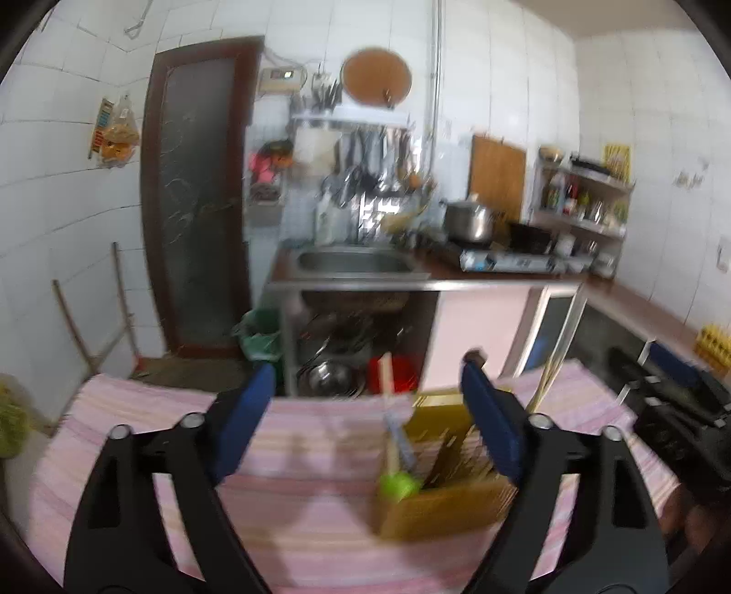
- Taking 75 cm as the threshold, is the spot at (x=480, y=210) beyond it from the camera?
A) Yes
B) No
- A)
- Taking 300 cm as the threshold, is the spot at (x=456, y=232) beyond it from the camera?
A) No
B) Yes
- A)
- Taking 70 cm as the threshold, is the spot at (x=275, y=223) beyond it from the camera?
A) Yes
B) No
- A)
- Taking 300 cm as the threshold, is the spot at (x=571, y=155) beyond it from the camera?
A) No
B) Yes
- A)
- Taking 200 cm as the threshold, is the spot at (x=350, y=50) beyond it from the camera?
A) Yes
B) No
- B)
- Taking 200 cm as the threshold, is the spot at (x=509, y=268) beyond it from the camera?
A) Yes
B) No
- B)
